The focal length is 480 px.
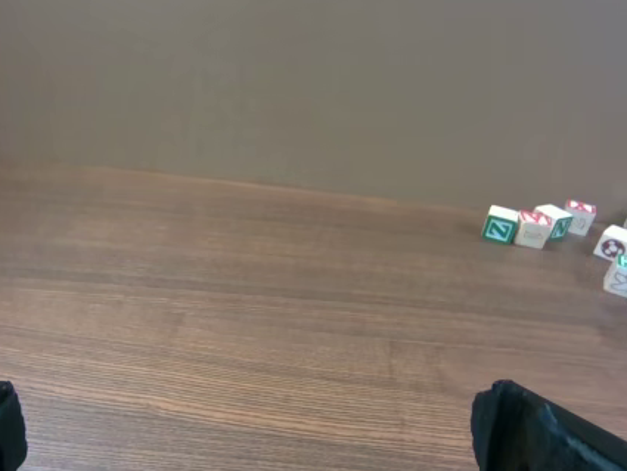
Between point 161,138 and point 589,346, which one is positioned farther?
point 161,138

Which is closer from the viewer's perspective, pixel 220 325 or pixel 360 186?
pixel 220 325

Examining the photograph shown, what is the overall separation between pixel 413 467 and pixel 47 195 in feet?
1.503

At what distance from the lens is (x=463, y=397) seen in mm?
338

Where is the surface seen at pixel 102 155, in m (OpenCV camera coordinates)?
(-0.277, -0.104, 0.600)

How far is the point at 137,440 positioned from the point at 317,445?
0.348 feet

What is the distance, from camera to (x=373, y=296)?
0.429 m

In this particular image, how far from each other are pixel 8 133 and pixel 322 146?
1.342 ft

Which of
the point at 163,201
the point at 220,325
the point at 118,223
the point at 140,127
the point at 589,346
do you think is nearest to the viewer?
the point at 220,325

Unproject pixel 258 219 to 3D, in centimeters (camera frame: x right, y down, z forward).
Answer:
(-6.2, -1.8, 52.5)

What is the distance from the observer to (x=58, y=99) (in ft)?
1.854

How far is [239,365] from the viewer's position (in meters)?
0.332

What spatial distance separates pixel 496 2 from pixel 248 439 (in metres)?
0.506

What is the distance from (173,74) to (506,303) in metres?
0.437

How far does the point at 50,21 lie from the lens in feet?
1.717

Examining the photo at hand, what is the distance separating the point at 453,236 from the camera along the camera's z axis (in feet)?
1.809

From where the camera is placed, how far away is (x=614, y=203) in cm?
64.6

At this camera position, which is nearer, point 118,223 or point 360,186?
point 118,223

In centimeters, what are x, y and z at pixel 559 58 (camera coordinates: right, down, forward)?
(27.1, -19.7, 56.4)

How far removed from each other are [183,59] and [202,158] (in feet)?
0.402

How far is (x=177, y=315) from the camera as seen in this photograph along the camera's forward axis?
1.206 feet

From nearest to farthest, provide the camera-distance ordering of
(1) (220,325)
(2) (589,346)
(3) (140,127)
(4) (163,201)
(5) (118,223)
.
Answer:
(1) (220,325), (2) (589,346), (5) (118,223), (4) (163,201), (3) (140,127)

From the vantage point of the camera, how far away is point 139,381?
305 mm
